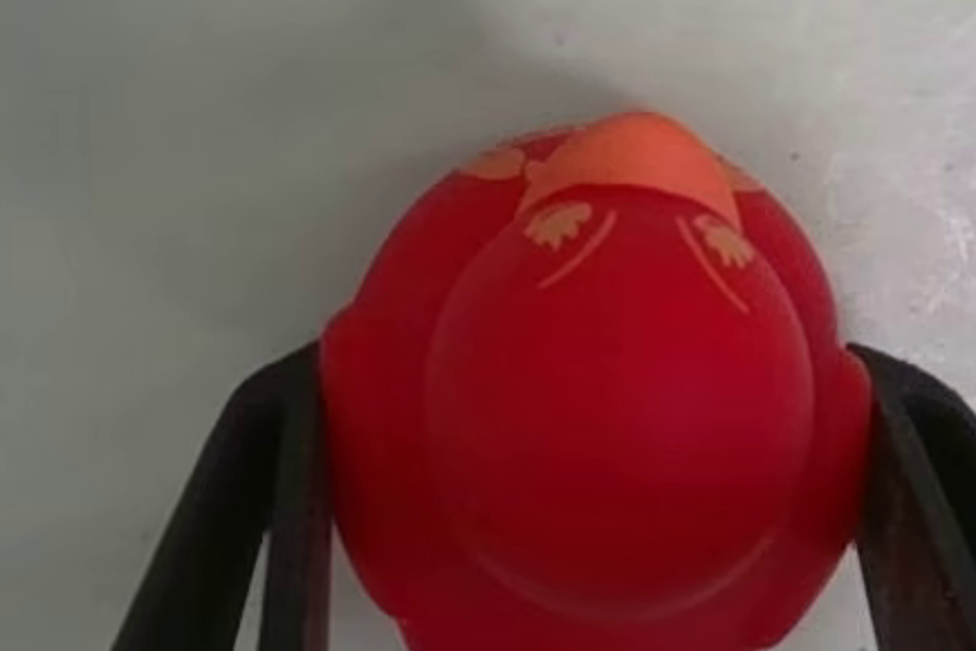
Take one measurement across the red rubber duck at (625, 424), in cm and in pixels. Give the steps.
True size: about 4.1 cm
Endpoints: (366, 589), (830, 295)
Apparent size = sqrt((830 - 366)^2 + (589 - 295)^2) = 549 px
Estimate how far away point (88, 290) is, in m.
0.127
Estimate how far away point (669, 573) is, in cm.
9.2
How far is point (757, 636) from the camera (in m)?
0.110
